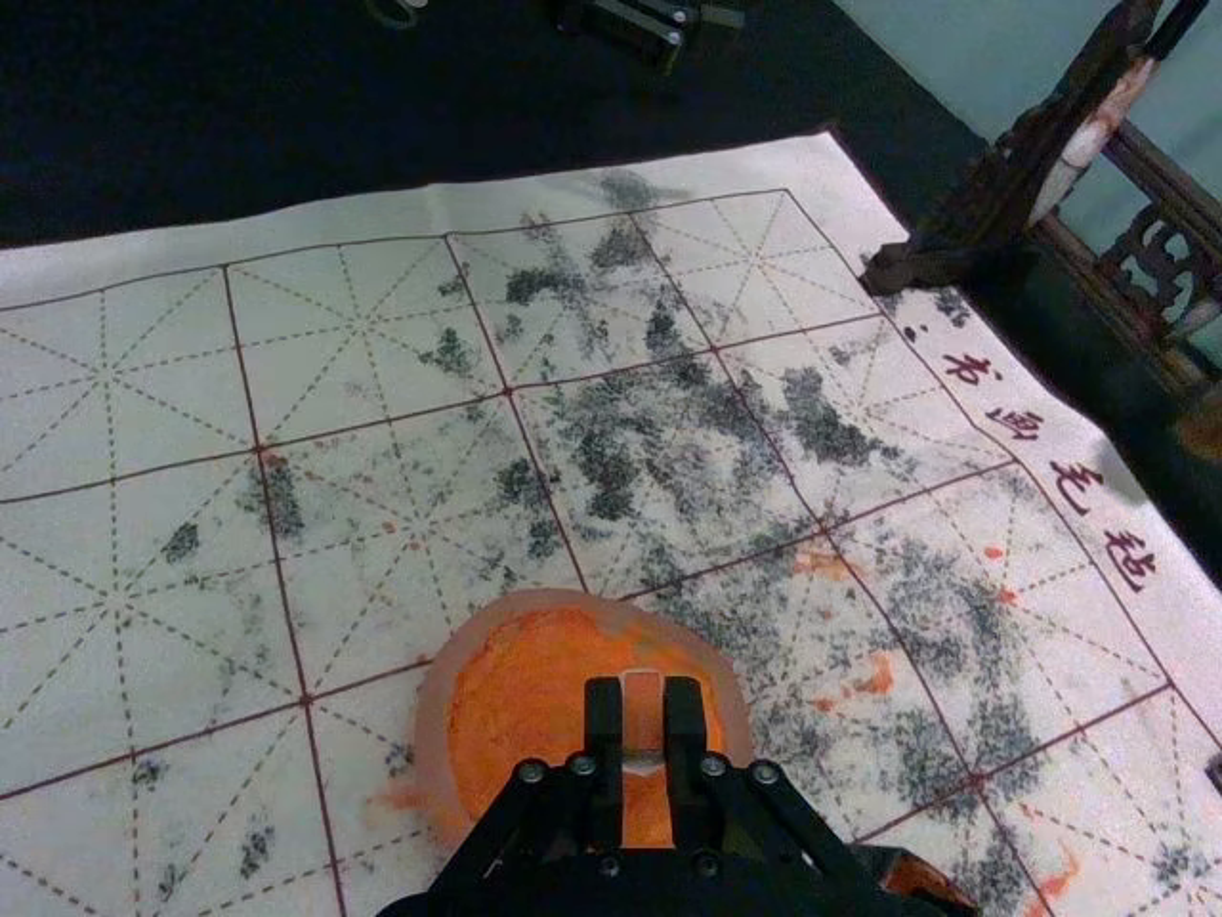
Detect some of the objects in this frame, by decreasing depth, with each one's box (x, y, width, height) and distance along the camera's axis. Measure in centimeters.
1. dark wooden brush rack: [863, 0, 359, 460], 29.2 cm
2. white calligraphy felt mat: [0, 134, 1222, 783], 27.6 cm
3. orange paint dish: [412, 590, 340, 256], 22.1 cm

